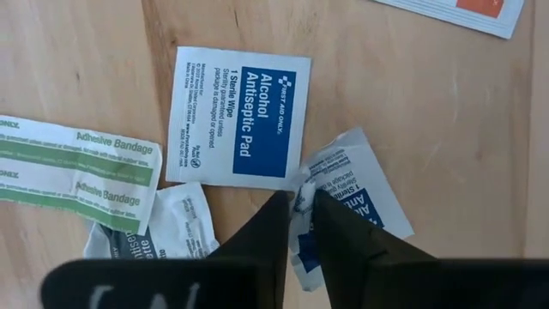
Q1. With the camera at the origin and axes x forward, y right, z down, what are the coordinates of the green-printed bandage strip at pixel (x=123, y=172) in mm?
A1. [107, -59, 6]

